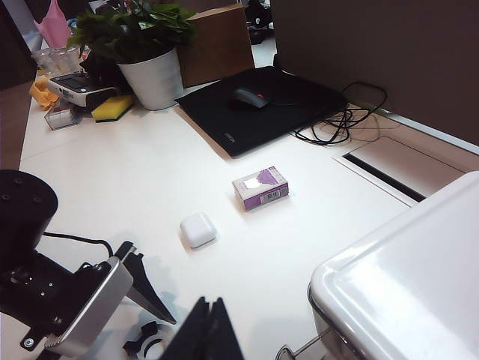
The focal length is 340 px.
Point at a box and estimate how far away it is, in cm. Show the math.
Location: (263, 187)
Edges: (237, 196), (284, 178)
Apparent size = √((284 - 237)² + (196 - 178)²) = 50 px
Actual size ≈ 7.7 cm
Depth = focal length · actual size / apparent size = 340 · 7.7 / 50 = 52.4 cm
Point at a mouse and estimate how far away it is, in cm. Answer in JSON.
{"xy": [243, 95], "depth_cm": 75.1}
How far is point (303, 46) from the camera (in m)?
0.77
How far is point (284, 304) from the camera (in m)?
0.38
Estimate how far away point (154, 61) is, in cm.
84.5
